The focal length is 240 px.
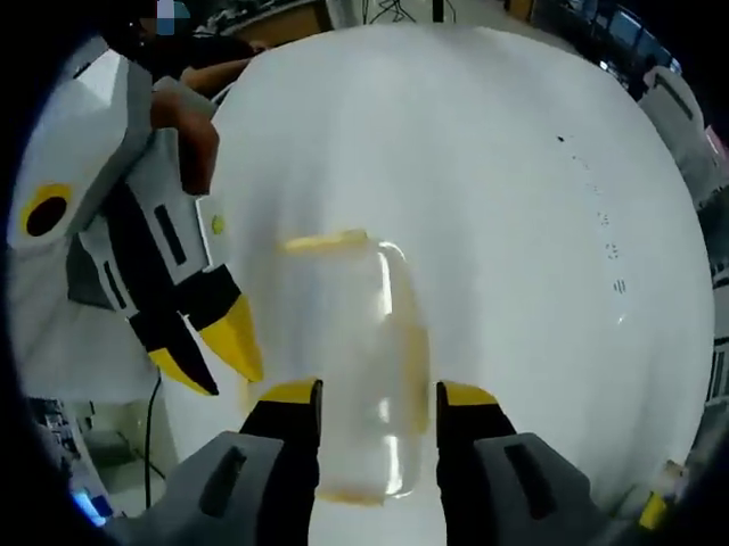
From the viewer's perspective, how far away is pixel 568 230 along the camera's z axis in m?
0.19

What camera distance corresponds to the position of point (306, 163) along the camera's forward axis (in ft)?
0.82

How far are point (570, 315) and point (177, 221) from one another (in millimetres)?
294

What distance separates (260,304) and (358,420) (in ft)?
0.47

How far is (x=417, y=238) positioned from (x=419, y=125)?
15.0 cm

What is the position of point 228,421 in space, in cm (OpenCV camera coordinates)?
(-16.0, 16.0, 19.5)

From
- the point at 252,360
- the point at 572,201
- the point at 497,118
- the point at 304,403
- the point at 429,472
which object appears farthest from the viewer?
the point at 497,118

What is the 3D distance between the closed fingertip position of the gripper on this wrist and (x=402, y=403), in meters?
0.08

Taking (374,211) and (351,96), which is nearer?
(374,211)

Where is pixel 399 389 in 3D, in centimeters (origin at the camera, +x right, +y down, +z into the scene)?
(2.1, 9.4, 18.5)

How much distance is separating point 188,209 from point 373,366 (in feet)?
0.57

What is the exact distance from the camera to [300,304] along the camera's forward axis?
0.21 meters

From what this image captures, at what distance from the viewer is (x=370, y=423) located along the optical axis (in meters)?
0.18

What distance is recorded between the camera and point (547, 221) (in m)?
0.20

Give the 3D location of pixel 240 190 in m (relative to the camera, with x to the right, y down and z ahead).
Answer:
(-0.166, -0.109, 0.256)

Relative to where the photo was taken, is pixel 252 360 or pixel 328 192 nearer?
pixel 252 360

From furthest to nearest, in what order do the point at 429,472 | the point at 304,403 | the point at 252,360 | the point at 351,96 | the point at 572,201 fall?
the point at 351,96 > the point at 572,201 > the point at 429,472 > the point at 252,360 > the point at 304,403

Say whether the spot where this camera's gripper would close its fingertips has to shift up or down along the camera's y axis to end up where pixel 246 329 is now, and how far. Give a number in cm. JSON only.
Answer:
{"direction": "up", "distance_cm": 3.1}

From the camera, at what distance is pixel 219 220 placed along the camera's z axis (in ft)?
0.27

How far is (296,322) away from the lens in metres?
0.21

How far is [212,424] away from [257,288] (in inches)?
7.12

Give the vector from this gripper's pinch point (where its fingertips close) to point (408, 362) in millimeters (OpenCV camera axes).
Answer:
(17, 15, 62)

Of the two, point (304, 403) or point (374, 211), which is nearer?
point (304, 403)

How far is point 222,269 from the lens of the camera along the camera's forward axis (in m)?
0.09

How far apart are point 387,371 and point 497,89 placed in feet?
1.36

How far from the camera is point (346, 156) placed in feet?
0.80

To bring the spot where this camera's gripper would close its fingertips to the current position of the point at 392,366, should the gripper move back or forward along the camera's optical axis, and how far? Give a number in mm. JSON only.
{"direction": "forward", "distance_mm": 63}
